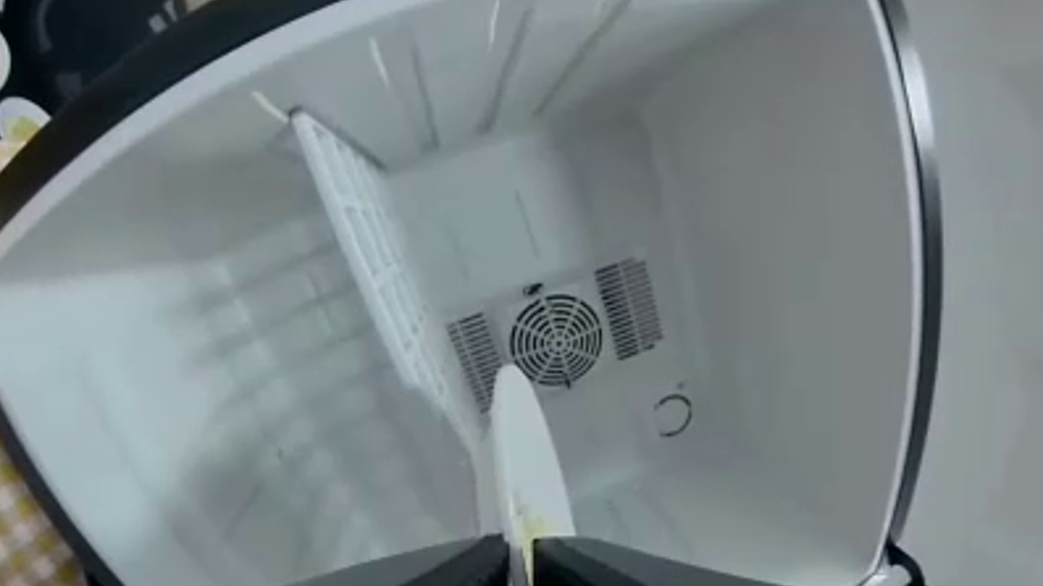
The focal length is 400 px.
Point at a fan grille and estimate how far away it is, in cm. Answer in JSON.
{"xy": [555, 337], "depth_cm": 33.1}
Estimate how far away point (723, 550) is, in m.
0.274
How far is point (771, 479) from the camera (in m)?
0.292
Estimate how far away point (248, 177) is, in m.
0.159
